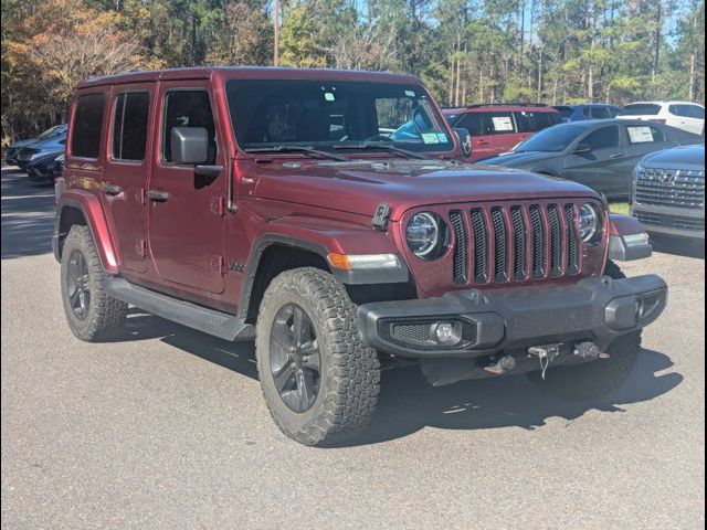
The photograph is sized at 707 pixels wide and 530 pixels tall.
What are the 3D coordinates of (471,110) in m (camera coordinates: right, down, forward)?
(2.65, -3.47, 20.80)

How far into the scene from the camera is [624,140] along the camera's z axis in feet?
49.2

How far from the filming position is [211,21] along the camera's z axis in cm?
2016

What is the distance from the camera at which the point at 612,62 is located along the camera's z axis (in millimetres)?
37219

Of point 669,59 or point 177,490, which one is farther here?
point 669,59

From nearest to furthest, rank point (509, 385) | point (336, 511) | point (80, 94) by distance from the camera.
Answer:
point (336, 511) < point (509, 385) < point (80, 94)

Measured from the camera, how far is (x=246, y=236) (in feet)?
17.0

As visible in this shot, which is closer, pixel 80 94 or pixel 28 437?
pixel 28 437

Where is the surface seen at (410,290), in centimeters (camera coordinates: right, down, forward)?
(28, 13, 448)

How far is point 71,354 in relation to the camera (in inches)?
262

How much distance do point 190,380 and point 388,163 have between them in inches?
75.9

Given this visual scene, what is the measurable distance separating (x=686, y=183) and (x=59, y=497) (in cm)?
860

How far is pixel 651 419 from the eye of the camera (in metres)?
5.12

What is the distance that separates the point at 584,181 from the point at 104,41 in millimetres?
22876

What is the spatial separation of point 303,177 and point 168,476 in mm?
1738

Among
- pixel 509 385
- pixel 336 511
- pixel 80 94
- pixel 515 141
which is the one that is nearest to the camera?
pixel 336 511

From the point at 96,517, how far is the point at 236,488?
2.09 ft

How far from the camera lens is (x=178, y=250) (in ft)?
19.3

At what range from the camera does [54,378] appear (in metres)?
6.00

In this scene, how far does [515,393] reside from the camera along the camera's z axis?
566 centimetres

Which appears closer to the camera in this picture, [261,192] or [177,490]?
[177,490]

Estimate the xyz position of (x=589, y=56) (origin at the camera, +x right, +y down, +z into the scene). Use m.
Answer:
(9.56, -8.44, 37.44)

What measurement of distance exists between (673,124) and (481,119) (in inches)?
409
